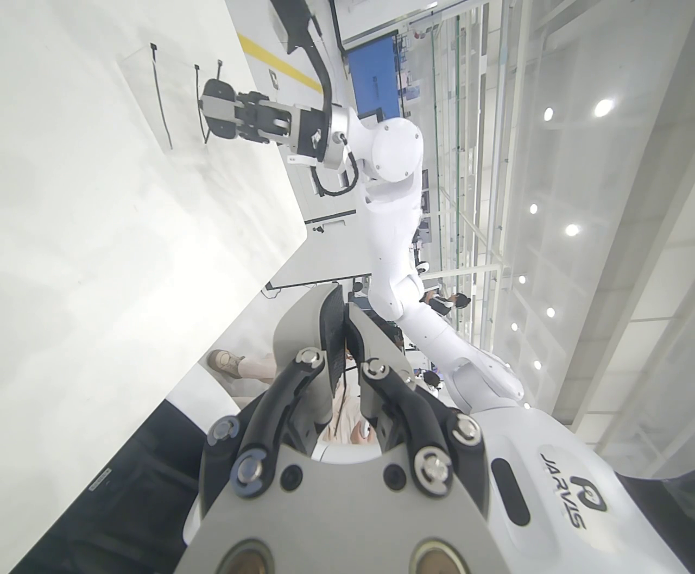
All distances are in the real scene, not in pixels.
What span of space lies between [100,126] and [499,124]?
5.153 metres

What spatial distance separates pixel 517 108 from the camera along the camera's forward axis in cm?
356.6

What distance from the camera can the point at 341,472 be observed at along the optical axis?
62 millimetres

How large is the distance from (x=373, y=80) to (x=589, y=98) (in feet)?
9.103

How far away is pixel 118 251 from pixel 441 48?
5.379 meters

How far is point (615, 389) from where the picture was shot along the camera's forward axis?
2931mm

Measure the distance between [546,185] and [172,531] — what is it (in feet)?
16.212

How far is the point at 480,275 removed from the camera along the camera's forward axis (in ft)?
16.080

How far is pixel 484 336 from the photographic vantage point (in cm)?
537.3

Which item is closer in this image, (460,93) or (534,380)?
(460,93)

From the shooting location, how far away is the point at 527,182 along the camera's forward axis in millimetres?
3790

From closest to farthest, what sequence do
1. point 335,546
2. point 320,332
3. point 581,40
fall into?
point 335,546
point 320,332
point 581,40

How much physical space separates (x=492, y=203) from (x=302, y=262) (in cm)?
439.4

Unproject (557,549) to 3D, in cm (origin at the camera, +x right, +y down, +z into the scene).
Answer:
(21.5, 24.7, 23.1)

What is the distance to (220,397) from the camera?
0.679 meters

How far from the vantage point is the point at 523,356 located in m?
4.578

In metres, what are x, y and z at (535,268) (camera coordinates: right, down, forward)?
(3.098, -0.567, 3.929)

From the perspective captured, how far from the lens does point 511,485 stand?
295mm

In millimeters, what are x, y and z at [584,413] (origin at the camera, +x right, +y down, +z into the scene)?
(3224, 1463, 3201)

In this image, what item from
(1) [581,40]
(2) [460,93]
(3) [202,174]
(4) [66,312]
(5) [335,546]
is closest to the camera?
(5) [335,546]

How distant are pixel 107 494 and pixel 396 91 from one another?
5025 millimetres

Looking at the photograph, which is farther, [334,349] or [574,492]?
[574,492]

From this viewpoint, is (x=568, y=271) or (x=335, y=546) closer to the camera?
(x=335, y=546)
